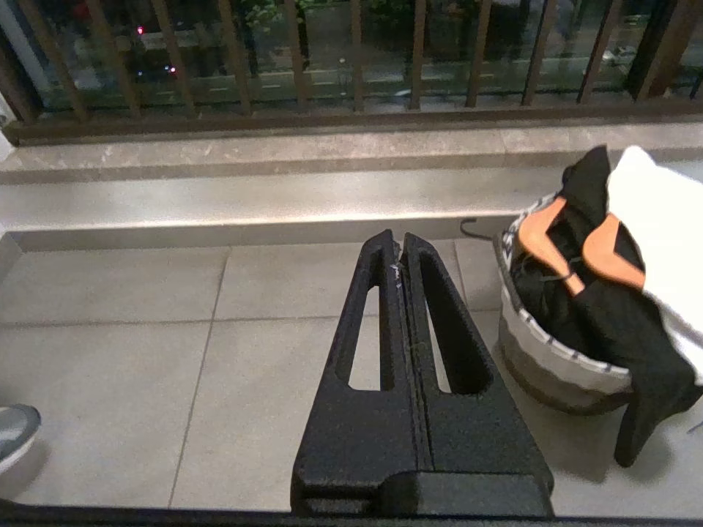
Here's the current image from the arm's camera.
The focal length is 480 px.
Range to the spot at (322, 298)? Depth: 44.7 in.
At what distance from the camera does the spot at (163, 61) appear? 40.2 in or so.
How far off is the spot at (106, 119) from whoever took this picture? 42.9 in or so.
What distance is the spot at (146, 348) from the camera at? 41.8 in or so.
